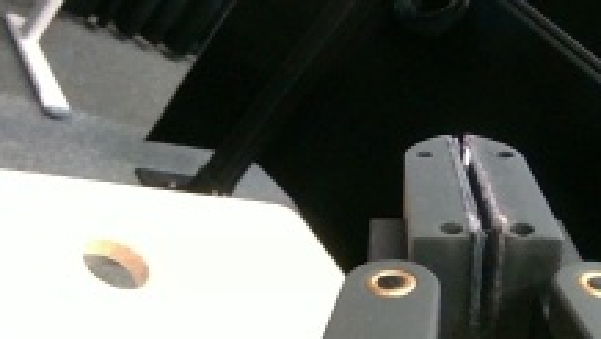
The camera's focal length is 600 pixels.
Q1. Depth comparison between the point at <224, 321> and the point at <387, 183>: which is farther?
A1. The point at <387, 183>

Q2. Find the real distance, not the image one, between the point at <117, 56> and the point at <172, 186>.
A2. 2.6 ft

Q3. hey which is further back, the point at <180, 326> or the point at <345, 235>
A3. The point at <345, 235>

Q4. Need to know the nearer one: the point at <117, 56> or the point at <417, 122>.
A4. The point at <417, 122>

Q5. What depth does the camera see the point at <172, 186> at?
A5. 6.2 ft

